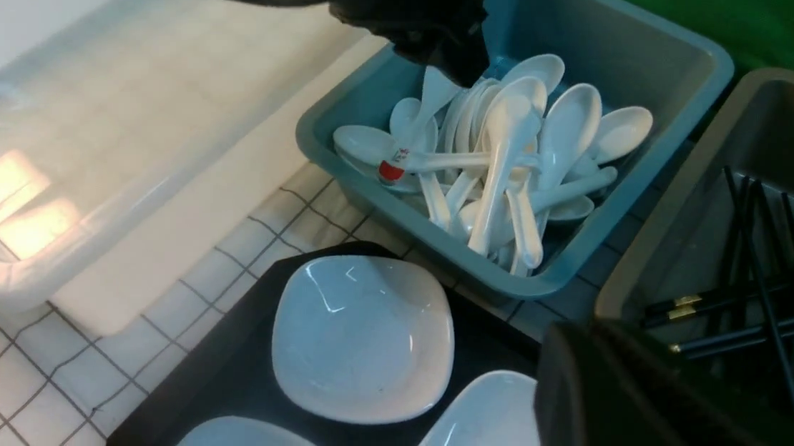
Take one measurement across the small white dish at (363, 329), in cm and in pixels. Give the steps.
Real size ≈ 12.6 cm
Edges: (273, 332), (453, 348)
Size in pixels = √((453 - 273)² + (348 - 332)²) = 181 px
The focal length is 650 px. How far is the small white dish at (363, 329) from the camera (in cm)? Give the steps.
Distance from the camera = focal length × real size / size in pixels = 650 × 12.6 / 181 = 45.2 cm
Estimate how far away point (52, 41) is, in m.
0.691
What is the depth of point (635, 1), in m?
0.563
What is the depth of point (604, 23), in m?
0.567
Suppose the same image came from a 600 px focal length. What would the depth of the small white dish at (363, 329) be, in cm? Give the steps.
Distance from the camera = focal length × real size / size in pixels = 600 × 12.6 / 181 = 41.8 cm
